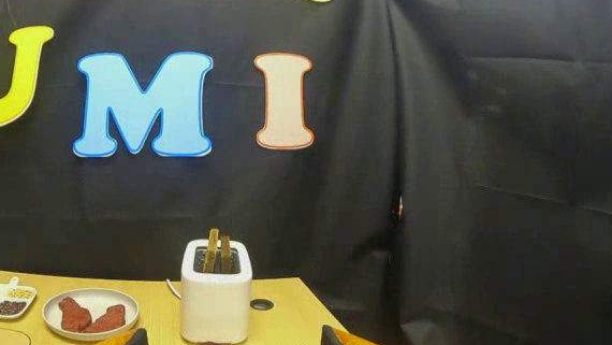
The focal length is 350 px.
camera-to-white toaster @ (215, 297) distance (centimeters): 53.0
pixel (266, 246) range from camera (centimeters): 96.5
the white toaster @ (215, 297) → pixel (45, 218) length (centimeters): 58.4
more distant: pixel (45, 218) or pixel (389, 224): pixel (389, 224)
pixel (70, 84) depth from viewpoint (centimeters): 71.8
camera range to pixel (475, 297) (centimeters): 81.8
